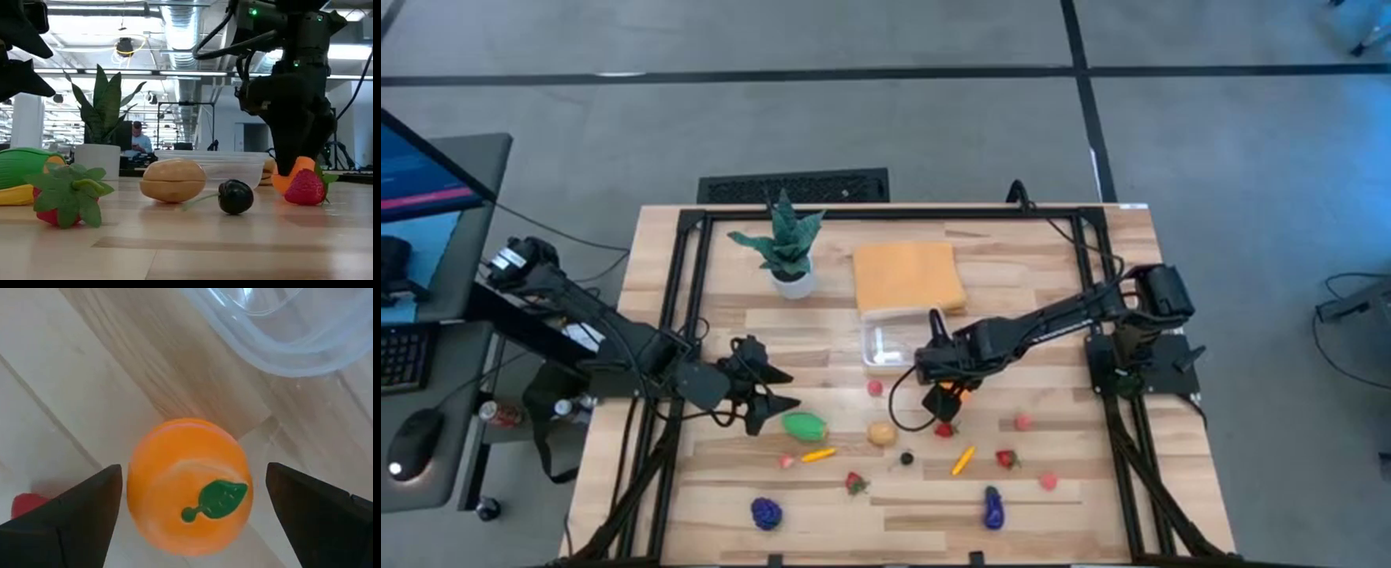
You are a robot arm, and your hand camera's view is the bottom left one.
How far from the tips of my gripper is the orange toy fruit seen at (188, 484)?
Around 0.022 m, I'd say.
